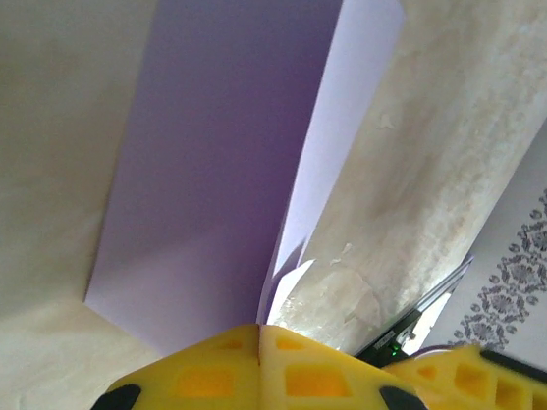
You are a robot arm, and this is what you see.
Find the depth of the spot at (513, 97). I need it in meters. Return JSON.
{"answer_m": 0.314}
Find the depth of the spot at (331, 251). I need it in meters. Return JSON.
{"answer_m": 0.196}
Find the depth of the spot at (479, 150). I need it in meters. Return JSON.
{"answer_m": 0.320}
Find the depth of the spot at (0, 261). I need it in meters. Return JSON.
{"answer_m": 0.075}
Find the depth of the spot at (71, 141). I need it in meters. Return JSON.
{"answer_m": 0.074}
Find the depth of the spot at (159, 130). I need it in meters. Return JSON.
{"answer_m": 0.085}
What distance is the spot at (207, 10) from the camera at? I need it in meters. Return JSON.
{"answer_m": 0.079}
